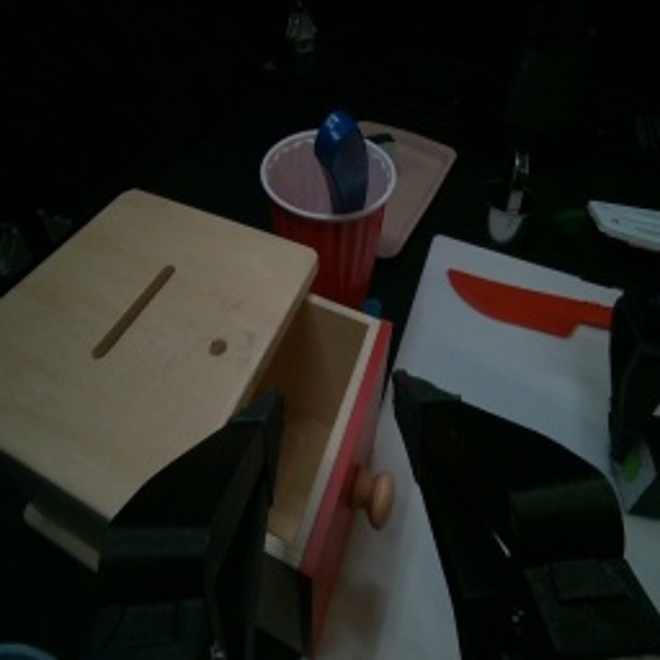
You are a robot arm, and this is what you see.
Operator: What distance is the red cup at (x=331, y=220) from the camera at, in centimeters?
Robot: 25.1 cm.
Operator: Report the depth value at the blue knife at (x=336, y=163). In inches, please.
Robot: 8.5 in.
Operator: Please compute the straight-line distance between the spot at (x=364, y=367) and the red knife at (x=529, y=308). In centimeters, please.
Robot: 22.1 cm.
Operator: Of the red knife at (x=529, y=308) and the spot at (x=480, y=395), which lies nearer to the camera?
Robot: The spot at (x=480, y=395).
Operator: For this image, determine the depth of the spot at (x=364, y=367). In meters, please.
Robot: 0.197 m.
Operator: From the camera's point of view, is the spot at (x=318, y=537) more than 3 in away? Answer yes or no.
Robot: Yes.
